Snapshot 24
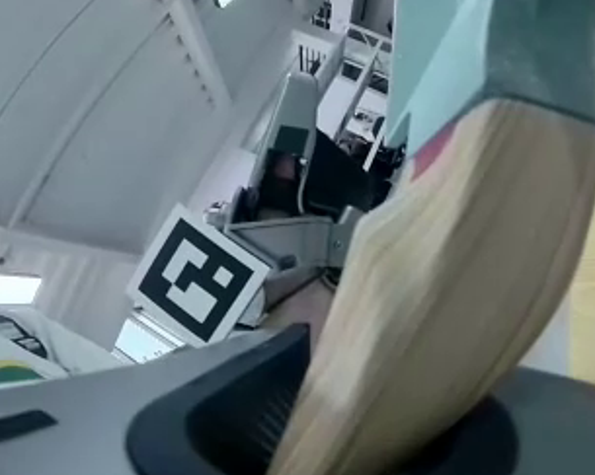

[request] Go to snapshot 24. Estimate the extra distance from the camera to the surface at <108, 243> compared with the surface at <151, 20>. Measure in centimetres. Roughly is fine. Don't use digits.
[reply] one hundred one centimetres
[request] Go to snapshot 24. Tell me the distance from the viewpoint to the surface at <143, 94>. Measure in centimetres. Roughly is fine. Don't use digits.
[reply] two hundred twenty-two centimetres
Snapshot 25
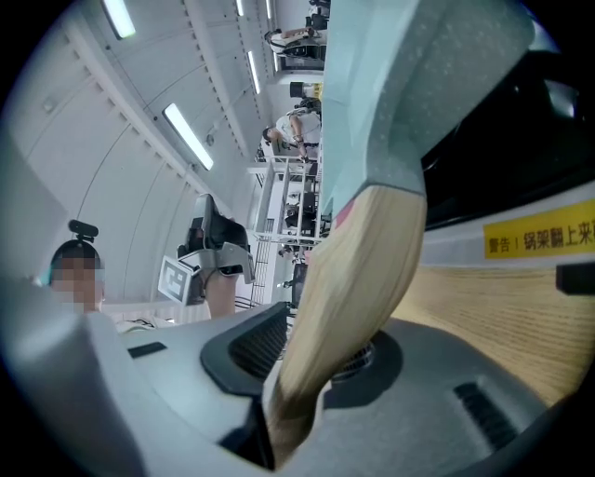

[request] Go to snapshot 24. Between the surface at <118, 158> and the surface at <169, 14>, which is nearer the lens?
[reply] the surface at <169, 14>
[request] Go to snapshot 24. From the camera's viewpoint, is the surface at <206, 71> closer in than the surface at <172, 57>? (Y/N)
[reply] N
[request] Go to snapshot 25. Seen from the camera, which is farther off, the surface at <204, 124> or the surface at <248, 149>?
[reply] the surface at <248, 149>
